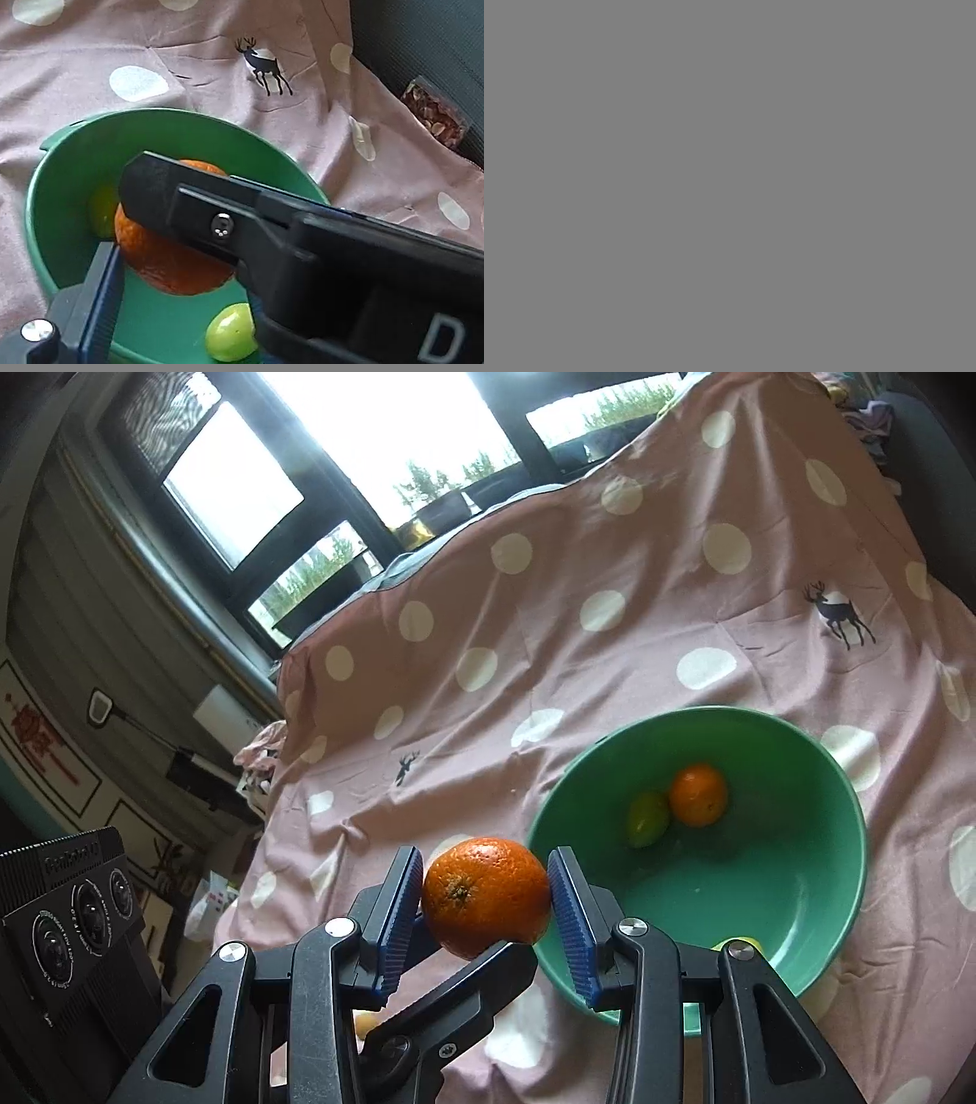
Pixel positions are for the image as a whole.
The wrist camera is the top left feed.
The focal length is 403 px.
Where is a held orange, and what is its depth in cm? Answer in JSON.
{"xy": [171, 263], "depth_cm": 10.6}
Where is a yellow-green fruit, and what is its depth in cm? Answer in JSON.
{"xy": [231, 332], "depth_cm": 23.5}
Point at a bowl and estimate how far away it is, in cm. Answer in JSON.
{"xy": [56, 178], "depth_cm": 25.0}
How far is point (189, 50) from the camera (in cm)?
53.0
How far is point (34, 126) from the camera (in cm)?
35.7
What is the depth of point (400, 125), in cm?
58.5
